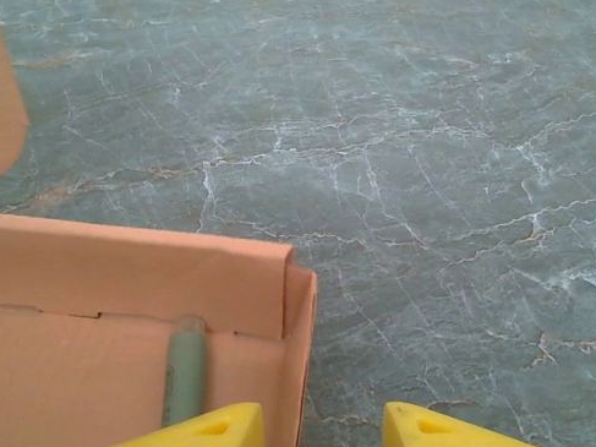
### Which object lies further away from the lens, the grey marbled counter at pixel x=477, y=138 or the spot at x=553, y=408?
The grey marbled counter at pixel x=477, y=138.

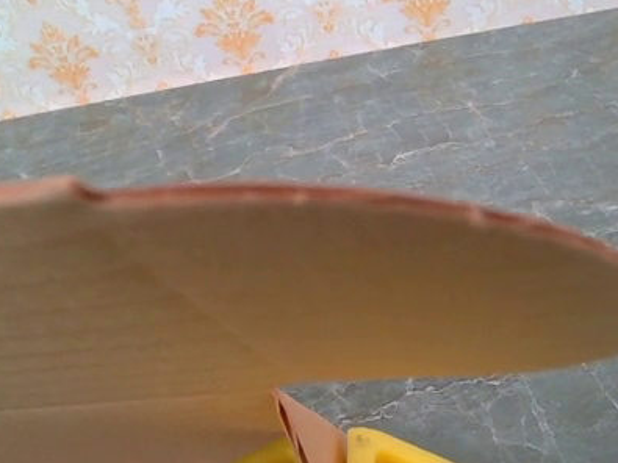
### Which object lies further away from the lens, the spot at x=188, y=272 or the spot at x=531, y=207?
The spot at x=531, y=207.

